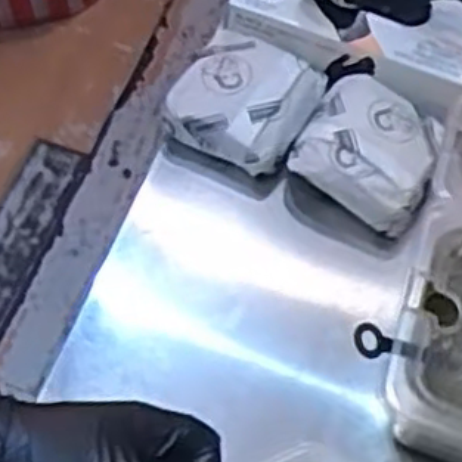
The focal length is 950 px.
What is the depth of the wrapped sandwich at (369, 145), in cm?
75.9
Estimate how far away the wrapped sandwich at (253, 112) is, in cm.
78.6
